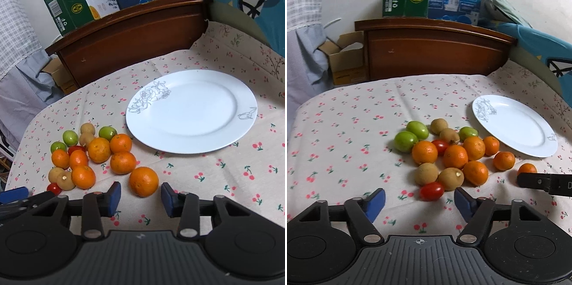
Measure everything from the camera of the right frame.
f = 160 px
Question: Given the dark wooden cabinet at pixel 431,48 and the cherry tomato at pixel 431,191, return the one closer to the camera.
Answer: That's the cherry tomato.

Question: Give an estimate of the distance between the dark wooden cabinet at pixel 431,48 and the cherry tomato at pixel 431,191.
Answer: Estimated: 39.8 centimetres.

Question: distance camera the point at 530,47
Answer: 36.7 centimetres, roughly.

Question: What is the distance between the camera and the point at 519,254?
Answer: About 4.4 centimetres.

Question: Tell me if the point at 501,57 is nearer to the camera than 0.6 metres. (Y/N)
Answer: Y

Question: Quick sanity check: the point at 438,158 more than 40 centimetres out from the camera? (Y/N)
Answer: N

